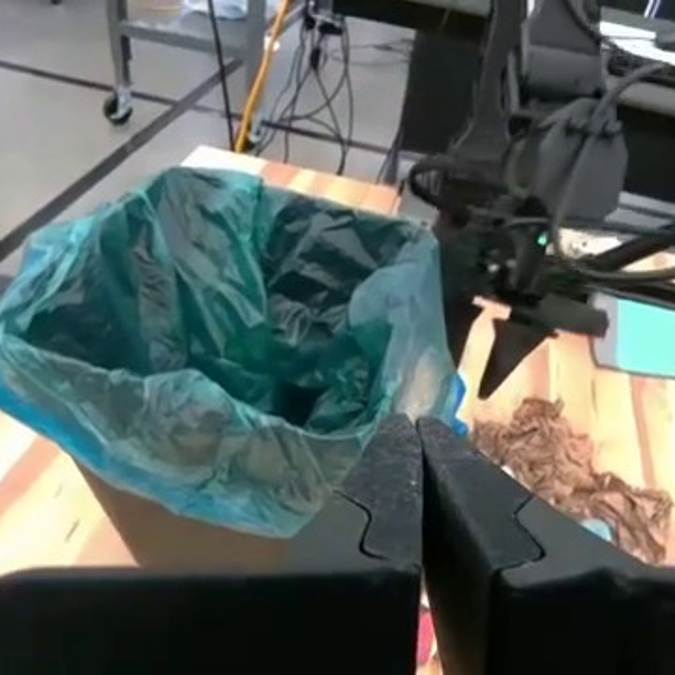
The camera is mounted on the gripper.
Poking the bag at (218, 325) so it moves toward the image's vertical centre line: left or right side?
Left
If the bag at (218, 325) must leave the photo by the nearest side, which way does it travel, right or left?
Left
